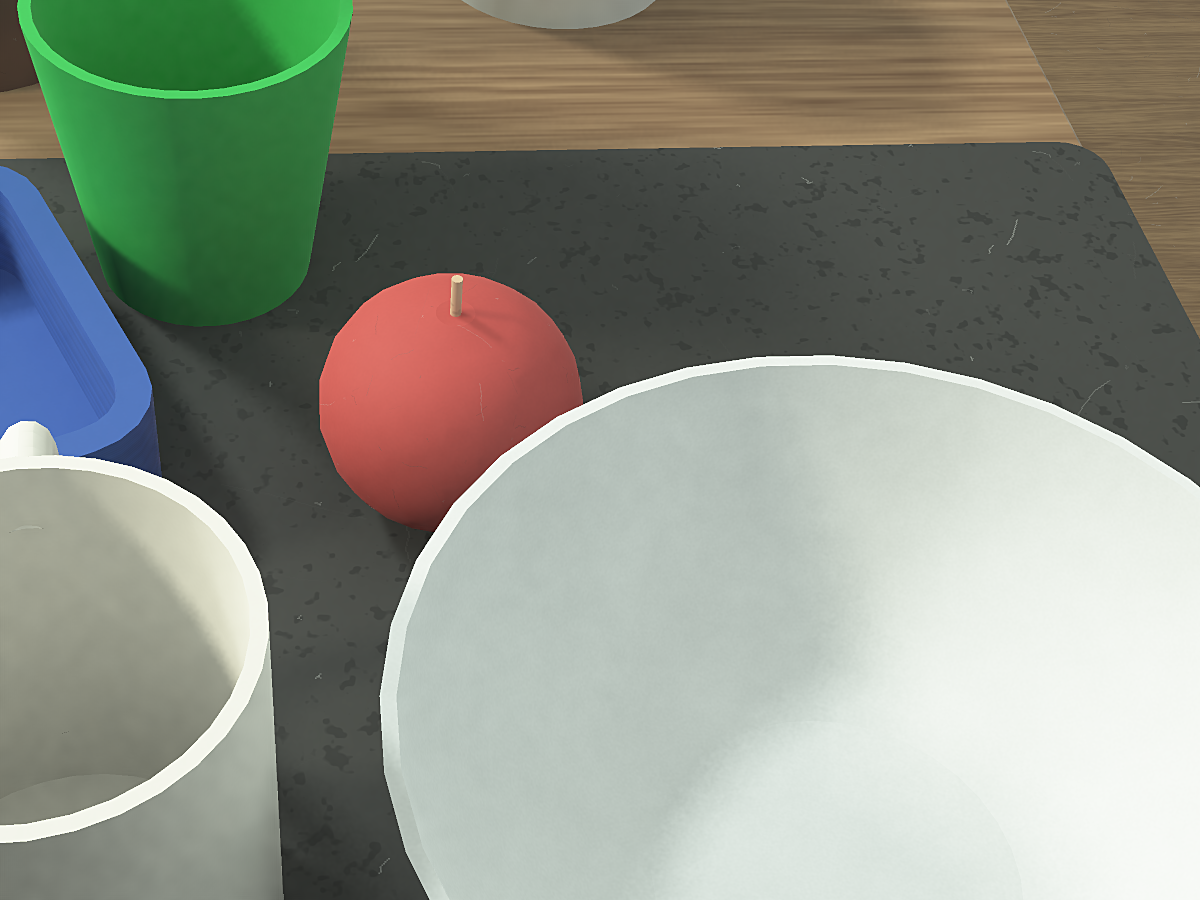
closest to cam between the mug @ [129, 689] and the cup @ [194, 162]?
The mug is closest.
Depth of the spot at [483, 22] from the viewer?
I'd say 0.606 meters.
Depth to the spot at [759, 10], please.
Somewhere near 0.625 meters.
